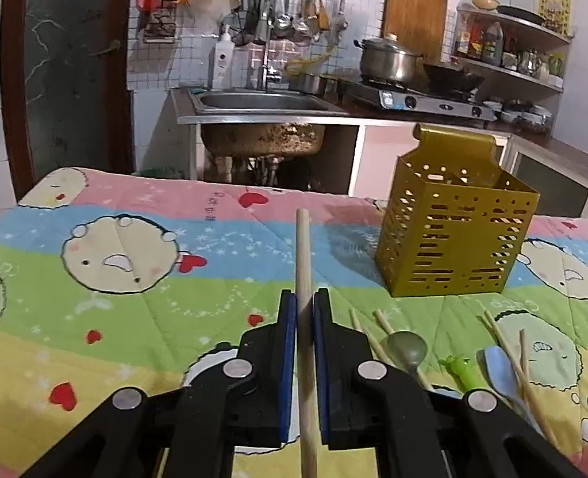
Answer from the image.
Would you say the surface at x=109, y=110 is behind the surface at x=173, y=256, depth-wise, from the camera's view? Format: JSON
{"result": true}
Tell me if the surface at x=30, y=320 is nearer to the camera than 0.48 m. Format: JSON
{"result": true}
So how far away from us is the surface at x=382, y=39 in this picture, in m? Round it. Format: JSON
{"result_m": 1.3}
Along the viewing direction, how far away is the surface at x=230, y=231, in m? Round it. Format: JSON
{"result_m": 0.4}
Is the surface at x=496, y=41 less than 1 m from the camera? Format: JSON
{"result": false}
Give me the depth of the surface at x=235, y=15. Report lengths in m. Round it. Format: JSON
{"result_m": 1.3}
